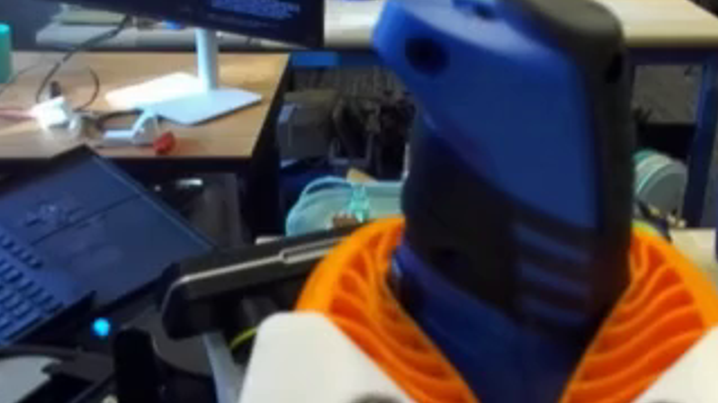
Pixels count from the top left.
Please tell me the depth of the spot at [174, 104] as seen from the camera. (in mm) Maybe 1670 mm.
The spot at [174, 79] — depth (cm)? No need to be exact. I'd estimate 180 cm.
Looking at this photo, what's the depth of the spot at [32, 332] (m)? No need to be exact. Around 0.80 m.
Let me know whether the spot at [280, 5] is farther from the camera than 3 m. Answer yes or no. No.
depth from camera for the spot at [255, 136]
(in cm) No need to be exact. 157 cm or so.
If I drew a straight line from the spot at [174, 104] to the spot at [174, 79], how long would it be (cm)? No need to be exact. That's roughly 15 cm.
